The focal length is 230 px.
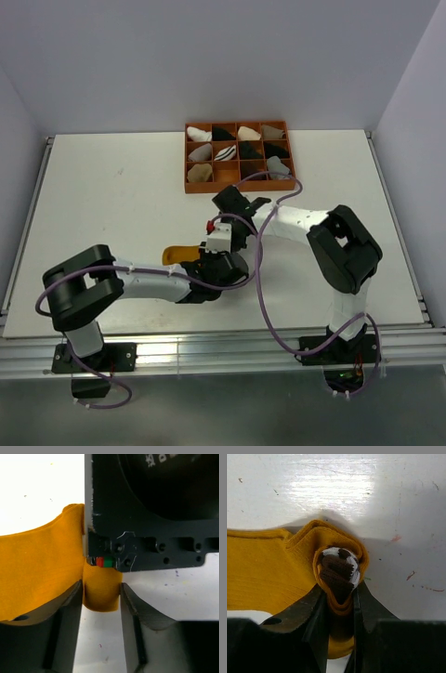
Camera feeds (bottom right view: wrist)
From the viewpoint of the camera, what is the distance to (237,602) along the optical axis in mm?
214

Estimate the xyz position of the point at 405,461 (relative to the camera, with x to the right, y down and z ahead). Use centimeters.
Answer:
(3.3, -4.8, 10.3)

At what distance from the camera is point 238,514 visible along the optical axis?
16.3 cm

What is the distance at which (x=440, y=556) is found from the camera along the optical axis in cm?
12.5

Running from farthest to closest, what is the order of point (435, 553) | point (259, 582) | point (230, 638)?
1. point (259, 582)
2. point (435, 553)
3. point (230, 638)

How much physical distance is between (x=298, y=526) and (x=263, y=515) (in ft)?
0.085

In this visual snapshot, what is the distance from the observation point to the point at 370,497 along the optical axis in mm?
120

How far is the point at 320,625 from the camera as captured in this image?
0.291ft

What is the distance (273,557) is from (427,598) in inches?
4.37

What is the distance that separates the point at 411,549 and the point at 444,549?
18 mm

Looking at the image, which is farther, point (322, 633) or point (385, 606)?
point (385, 606)

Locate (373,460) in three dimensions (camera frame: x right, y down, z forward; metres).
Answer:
(0.018, -0.051, 0.108)

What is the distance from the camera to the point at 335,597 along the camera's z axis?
0.127 m

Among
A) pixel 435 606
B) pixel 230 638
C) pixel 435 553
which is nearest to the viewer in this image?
pixel 230 638

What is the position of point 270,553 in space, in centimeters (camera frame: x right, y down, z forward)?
(-4.7, -0.7, 16.8)

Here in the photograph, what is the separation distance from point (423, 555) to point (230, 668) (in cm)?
11.7

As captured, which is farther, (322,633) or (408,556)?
(408,556)

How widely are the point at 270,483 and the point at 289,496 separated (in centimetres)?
1.4

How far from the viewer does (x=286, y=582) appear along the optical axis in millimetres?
181

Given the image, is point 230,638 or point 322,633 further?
point 322,633

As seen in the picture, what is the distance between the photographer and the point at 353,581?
126 millimetres

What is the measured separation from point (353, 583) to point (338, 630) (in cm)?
2.7

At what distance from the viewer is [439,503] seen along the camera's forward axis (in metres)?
0.108
